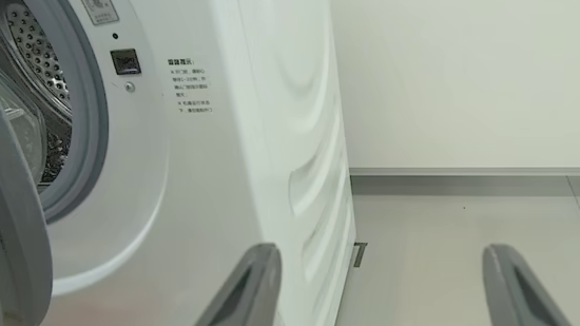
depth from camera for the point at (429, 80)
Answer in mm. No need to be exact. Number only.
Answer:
978
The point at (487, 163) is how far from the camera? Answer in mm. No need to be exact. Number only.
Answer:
1019
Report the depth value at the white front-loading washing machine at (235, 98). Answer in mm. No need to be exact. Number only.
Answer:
438
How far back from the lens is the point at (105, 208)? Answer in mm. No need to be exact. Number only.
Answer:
531
